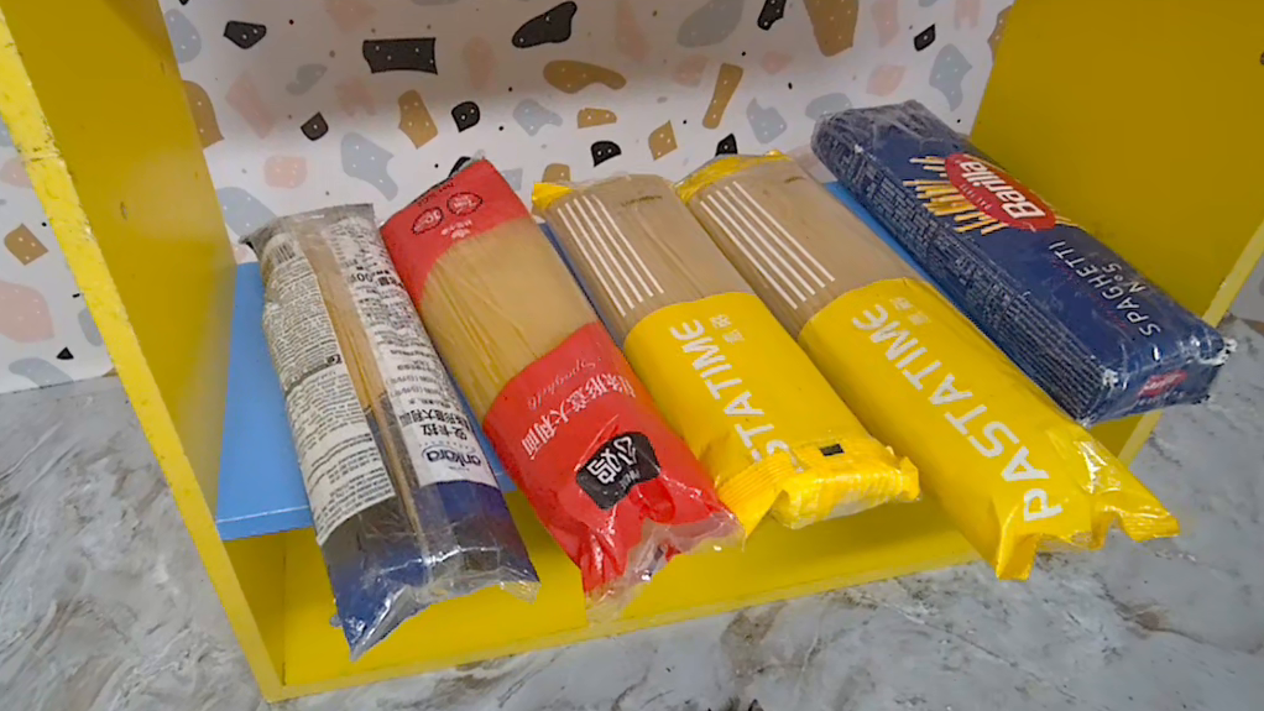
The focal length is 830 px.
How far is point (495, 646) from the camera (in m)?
0.482
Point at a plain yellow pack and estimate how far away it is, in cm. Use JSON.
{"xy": [1027, 482], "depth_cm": 33.2}
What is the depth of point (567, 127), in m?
0.668
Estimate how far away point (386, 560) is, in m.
0.320
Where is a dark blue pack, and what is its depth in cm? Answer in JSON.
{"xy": [1101, 338], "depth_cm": 38.0}
